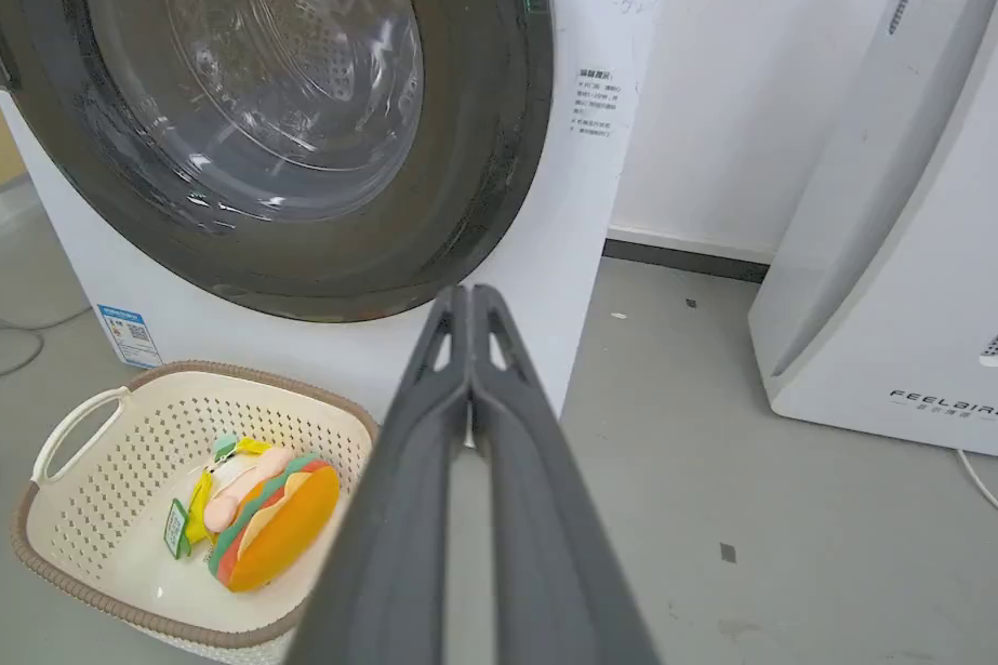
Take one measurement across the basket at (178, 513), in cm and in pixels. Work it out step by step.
True span ≈ 25.0 cm
Edge pixels: (131, 624), (241, 367)
Apparent span = √((241 - 131)² + (624 - 367)²) = 280 px
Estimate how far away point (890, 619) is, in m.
0.53
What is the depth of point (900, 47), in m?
0.53
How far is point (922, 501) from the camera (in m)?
0.64
